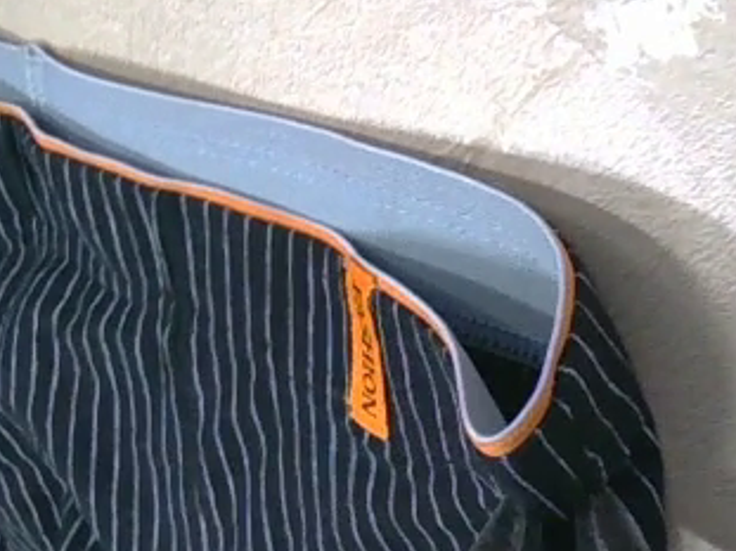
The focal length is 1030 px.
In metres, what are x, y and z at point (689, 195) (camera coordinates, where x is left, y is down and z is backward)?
(-0.042, -0.011, -0.133)

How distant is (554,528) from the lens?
12.0cm

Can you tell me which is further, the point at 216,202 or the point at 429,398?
the point at 216,202

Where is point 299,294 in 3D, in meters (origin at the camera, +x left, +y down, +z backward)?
(0.011, 0.004, -0.188)

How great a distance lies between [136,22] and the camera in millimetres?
204

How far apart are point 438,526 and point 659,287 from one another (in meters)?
0.06

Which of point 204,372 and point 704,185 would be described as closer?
point 704,185

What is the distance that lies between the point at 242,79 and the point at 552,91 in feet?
0.21

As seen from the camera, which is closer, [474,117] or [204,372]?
[474,117]

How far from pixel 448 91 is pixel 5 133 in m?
0.12

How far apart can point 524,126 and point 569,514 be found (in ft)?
0.18

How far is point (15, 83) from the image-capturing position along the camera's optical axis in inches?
9.28

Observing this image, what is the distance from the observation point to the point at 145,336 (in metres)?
0.23

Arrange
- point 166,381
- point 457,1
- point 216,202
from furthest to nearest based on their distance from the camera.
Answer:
point 166,381, point 216,202, point 457,1

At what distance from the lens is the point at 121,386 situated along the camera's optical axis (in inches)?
9.35

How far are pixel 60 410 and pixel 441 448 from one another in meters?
0.12

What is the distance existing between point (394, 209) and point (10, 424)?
5.89 inches

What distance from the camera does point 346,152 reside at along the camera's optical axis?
0.17 meters

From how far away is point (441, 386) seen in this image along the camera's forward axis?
165 millimetres

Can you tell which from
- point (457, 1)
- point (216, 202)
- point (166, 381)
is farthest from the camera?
point (166, 381)

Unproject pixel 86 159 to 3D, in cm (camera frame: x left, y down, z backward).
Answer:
(5.4, -2.2, -22.0)

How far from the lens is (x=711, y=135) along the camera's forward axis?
0.13 meters

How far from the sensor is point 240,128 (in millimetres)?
188
